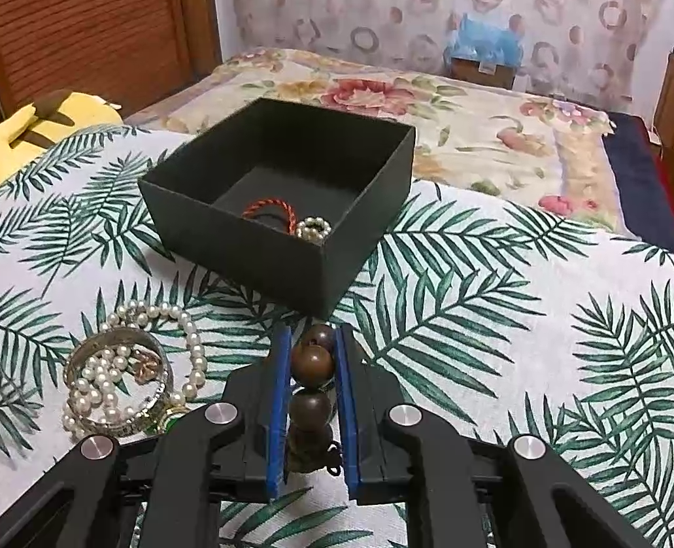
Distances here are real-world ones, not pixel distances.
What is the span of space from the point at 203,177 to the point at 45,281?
0.467ft

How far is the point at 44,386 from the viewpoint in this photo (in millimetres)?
179

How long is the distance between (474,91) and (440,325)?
1.180m

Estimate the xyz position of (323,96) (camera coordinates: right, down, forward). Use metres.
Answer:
(-0.037, -0.528, 1.123)

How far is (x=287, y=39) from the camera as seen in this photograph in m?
1.975

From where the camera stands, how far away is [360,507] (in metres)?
0.149

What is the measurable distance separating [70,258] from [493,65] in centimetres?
185.9

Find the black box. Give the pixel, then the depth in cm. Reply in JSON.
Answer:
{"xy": [275, 201], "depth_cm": 27.3}

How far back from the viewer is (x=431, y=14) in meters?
1.654

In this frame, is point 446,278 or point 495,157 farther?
point 495,157

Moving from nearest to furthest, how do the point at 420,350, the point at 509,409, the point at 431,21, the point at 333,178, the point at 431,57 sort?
the point at 509,409
the point at 420,350
the point at 333,178
the point at 431,21
the point at 431,57

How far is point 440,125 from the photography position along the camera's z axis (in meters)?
0.994

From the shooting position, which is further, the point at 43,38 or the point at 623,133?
the point at 623,133

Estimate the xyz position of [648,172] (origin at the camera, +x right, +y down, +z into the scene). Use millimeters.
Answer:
(852, -248, 826)

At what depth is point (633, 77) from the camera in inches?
55.98

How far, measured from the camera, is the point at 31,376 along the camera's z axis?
182 millimetres

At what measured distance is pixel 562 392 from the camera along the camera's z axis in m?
0.179

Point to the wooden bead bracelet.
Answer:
(312, 365)

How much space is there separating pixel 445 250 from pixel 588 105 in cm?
193.3
